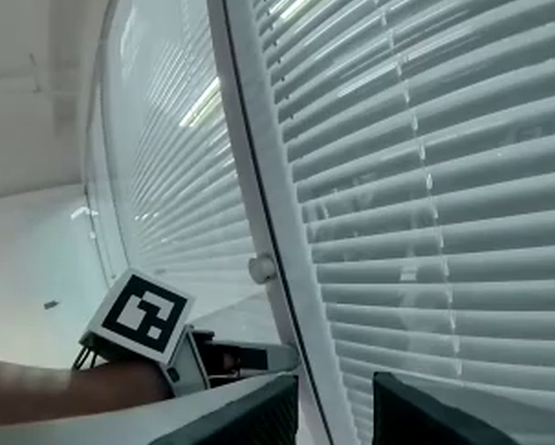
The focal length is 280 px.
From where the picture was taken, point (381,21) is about 18.9 cm away.
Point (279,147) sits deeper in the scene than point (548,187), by 17.7 cm.
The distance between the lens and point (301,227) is 30.0 cm.
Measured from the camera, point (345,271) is 26.9 cm away.
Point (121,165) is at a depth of 98.7 cm.
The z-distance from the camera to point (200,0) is 38.5 cm.
